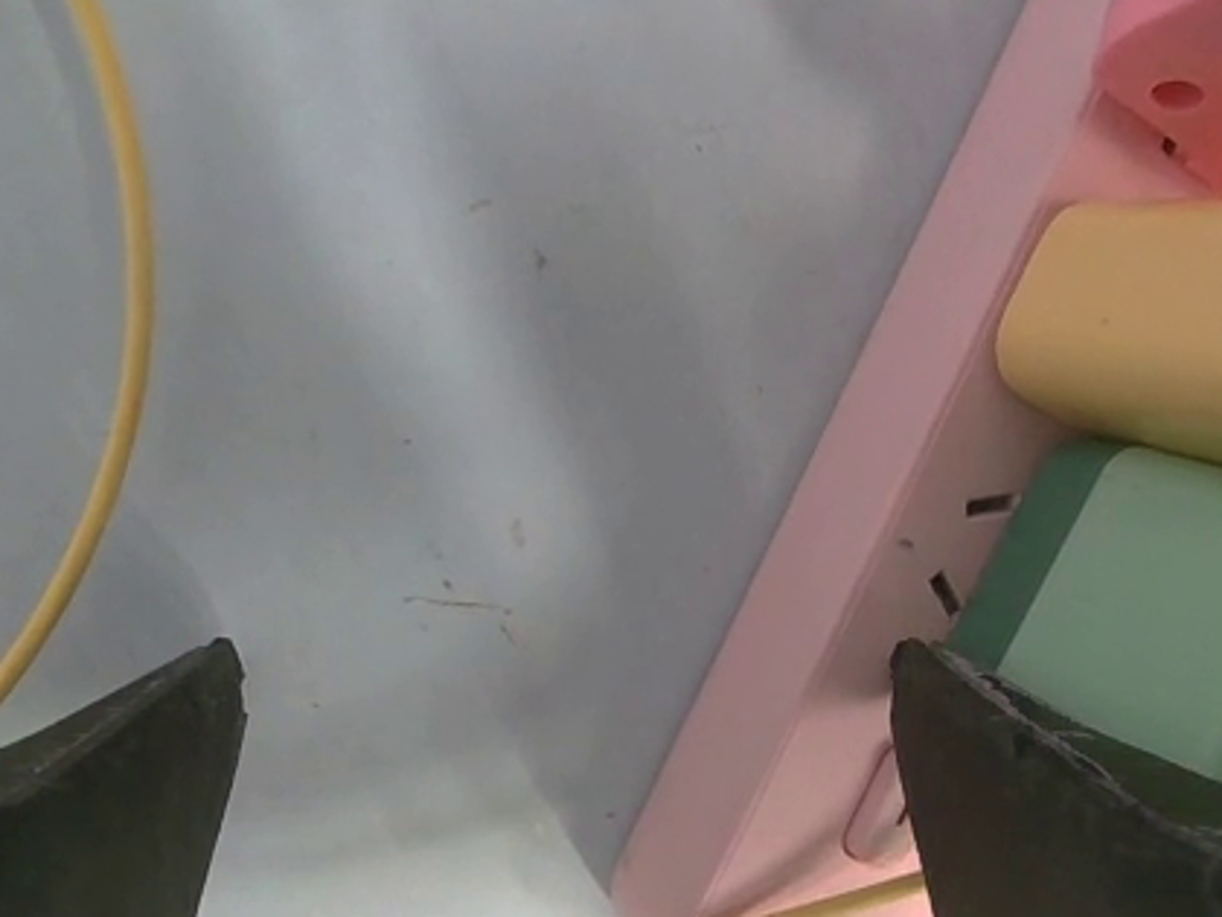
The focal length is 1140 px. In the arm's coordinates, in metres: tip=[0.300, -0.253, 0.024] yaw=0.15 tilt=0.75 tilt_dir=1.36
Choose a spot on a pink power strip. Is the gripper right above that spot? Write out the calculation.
Pink power strip: at (775, 810)
Spot straight below the gripper: (510, 619)
Gap right in the picture ≈ 0.030 m
Gap up in the picture ≈ -0.023 m
Picture right, in the arm's axes = (cos(yaw), sin(yaw)) = (cos(0.15), sin(0.15)) = (0.989, 0.149)
Picture up, in the arm's axes = (-sin(yaw), cos(yaw)) = (-0.149, 0.989)
Move = gap right × picture right + gap up × picture up = 0.030 × (0.989, 0.149) + (-0.023) × (-0.149, 0.989) = (0.033, -0.018) m
Target = tip + move = (0.300, -0.253) + (0.033, -0.018) = (0.333, -0.271) m
Distance to move = √(0.033² + (-0.018)²) = 0.038 m
Lined up (within 0.02 m)? 0.038 ≥ 0.02, so no
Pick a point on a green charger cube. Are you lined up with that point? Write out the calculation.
Green charger cube: at (1214, 615)
Spot straight below the gripper: (510, 619)
Gap right in the picture ≈ 0.063 m
Gap up in the picture ≈ 0.011 m
Picture right, in the arm's axes = (cos(yaw), sin(yaw)) = (cos(0.15), sin(0.15)) = (0.989, 0.149)
Picture up, in the arm's axes = (-sin(yaw), cos(yaw)) = (-0.149, 0.989)
Move = gap right × picture right + gap up × picture up = 0.063 × (0.989, 0.149) + 0.011 × (-0.149, 0.989) = (0.061, 0.020) m
Target = tip + move = (0.300, -0.253) + (0.061, 0.020) = (0.361, -0.233) m
Distance to move = √(0.061² + 0.020²) = 0.064 m
Lined up (within 0.02 m)? 0.064 ≥ 0.02, so no
